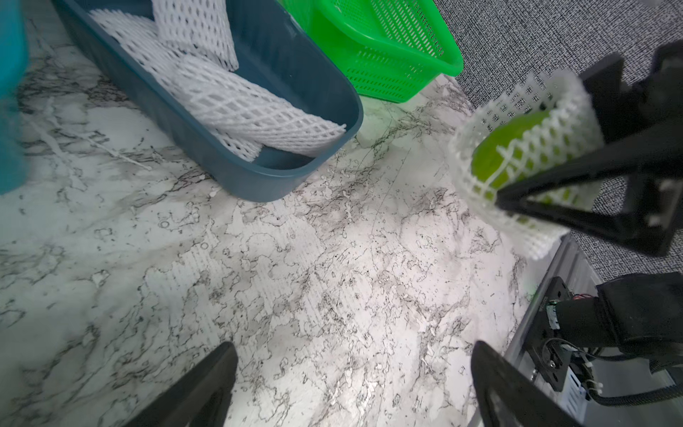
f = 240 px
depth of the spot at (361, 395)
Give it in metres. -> Looks like 0.196 metres.
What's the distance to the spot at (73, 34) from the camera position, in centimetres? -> Looks like 17.3 centimetres.
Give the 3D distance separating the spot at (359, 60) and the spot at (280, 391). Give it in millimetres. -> That's roughly 316 millimetres.
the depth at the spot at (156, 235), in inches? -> Somewhere near 6.7 inches.
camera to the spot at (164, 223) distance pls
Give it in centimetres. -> Roughly 17.4 centimetres.
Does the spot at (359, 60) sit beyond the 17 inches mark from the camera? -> Nope
